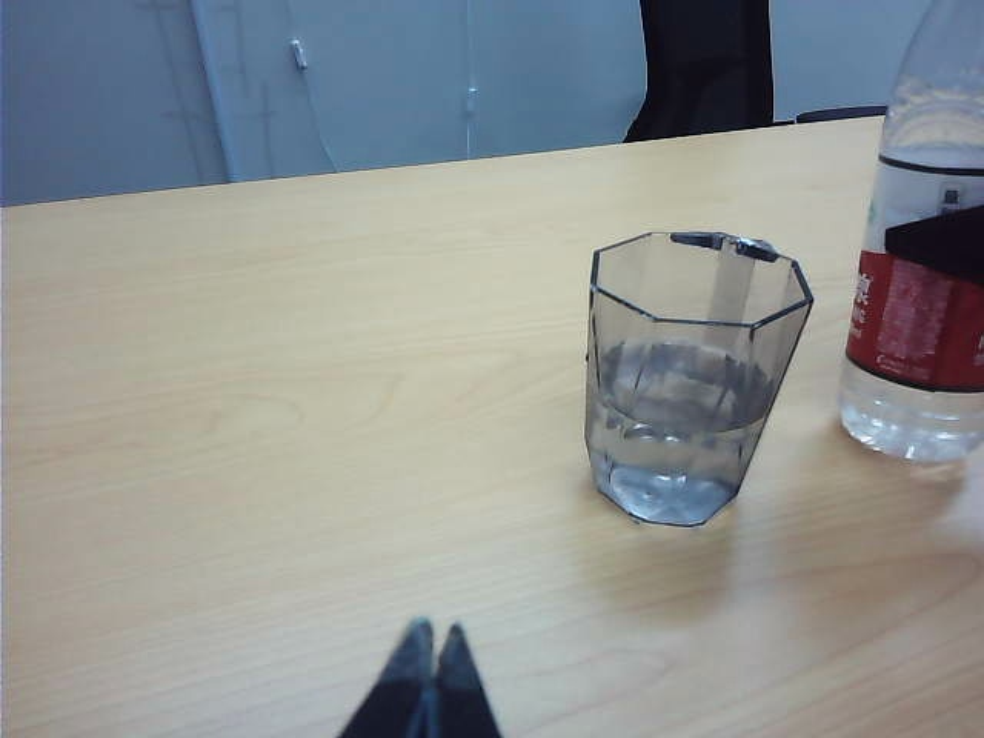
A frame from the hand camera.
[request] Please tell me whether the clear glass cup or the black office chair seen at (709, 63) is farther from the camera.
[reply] The black office chair
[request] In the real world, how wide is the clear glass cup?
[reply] 6.9 cm
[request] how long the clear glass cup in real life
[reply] 12.1 cm
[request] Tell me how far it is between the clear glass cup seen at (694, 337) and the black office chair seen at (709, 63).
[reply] 134.1 cm
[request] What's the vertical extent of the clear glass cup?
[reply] 10.1 cm
